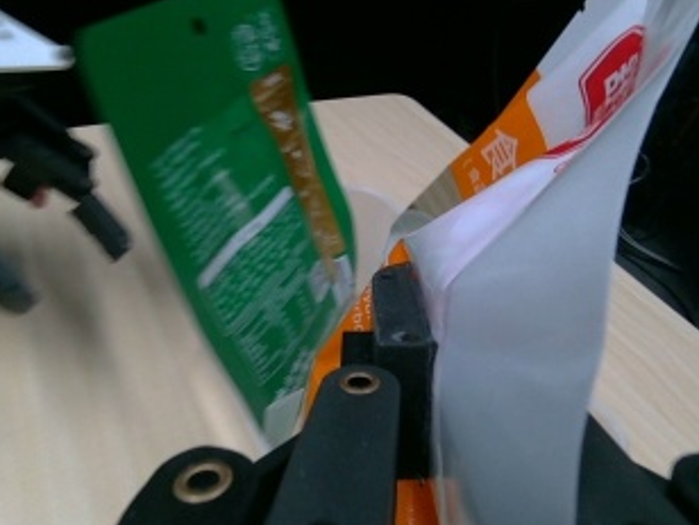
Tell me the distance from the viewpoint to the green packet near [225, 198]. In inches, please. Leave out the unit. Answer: 9.1
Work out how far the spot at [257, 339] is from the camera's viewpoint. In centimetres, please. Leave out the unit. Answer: 25.3
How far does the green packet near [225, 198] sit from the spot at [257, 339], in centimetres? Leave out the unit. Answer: 7.3
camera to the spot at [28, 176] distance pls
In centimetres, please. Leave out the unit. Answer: 29.3
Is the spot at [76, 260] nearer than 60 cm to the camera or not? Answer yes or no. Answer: Yes.
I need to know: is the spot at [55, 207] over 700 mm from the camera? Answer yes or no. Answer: No.
